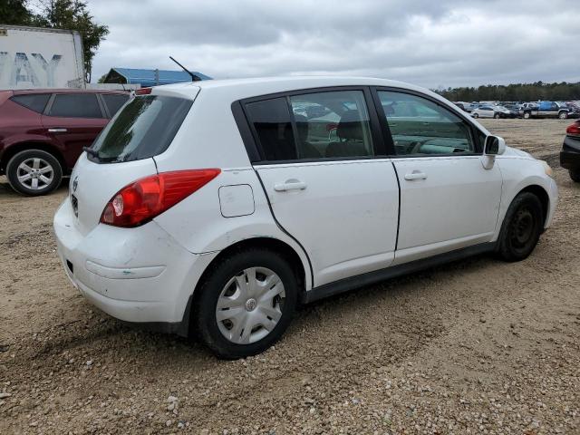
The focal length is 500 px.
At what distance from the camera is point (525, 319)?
3447 mm

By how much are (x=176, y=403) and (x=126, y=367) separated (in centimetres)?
50

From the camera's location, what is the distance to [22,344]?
10.1ft

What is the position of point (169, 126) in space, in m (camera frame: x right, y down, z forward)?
(-0.67, -0.50, 2.74)

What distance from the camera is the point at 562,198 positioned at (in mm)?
7242

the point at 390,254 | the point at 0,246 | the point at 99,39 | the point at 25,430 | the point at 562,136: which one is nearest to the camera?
the point at 25,430

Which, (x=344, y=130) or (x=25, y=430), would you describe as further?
(x=344, y=130)

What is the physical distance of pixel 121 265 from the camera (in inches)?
98.2

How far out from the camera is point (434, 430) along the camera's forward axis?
2355 mm

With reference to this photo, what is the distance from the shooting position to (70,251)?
9.29 feet

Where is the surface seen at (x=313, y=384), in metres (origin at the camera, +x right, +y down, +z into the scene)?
(0.13, 0.91, 2.71)

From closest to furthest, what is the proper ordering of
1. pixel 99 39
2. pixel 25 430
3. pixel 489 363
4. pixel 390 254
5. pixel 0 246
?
pixel 25 430, pixel 489 363, pixel 390 254, pixel 0 246, pixel 99 39

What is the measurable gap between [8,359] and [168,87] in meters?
1.91

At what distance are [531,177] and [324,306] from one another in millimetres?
2190

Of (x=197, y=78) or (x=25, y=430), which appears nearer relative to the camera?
(x=25, y=430)

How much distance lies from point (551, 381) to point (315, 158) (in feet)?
6.03

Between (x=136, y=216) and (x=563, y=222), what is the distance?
527 cm

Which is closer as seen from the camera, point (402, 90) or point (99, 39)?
point (402, 90)

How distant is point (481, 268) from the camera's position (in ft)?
14.3

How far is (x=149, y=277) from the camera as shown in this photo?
253 cm

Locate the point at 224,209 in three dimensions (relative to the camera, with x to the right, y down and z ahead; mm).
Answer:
(-351, -41, 2654)

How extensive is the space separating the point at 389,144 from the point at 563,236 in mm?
2995

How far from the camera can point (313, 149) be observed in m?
3.10
